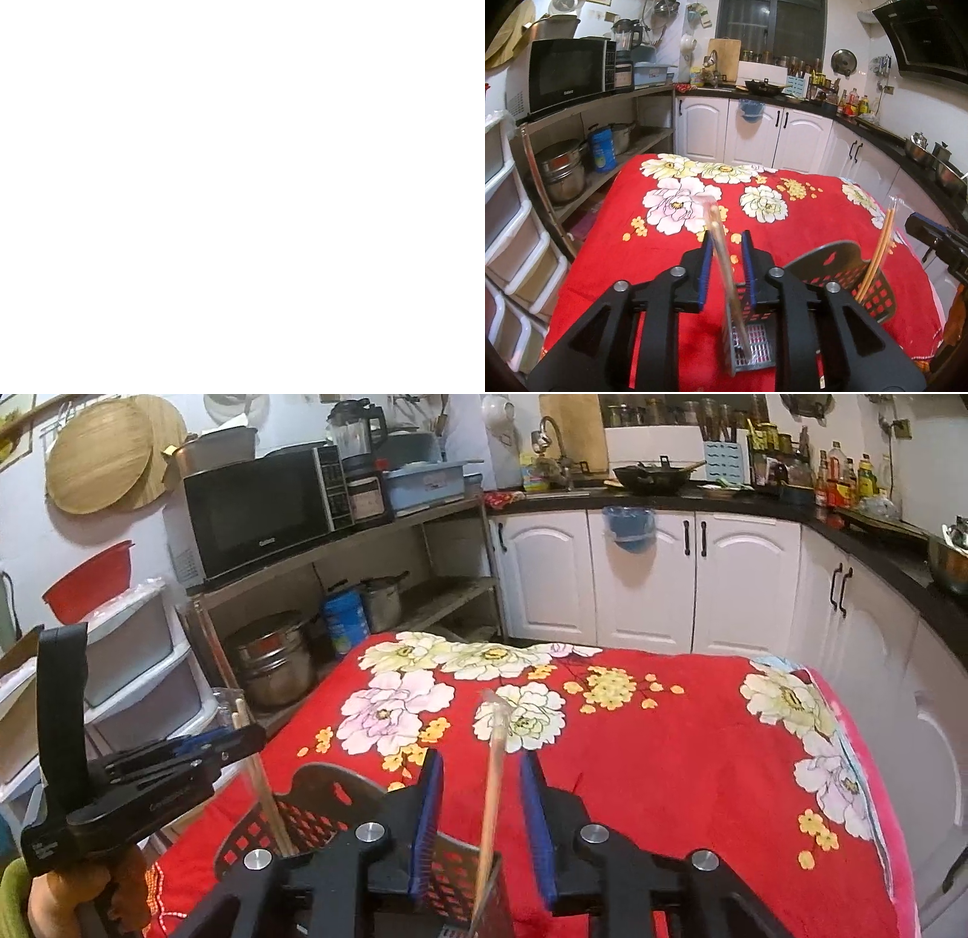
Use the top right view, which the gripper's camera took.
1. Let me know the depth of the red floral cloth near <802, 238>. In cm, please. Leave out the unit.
32.8
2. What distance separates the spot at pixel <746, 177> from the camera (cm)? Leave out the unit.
47.1
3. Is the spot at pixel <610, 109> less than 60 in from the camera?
yes
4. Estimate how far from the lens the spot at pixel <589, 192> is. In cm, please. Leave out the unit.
63.8
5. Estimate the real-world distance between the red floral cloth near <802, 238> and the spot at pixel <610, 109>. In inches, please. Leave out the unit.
55.2
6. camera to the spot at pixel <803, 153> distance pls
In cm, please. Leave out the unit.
139.2
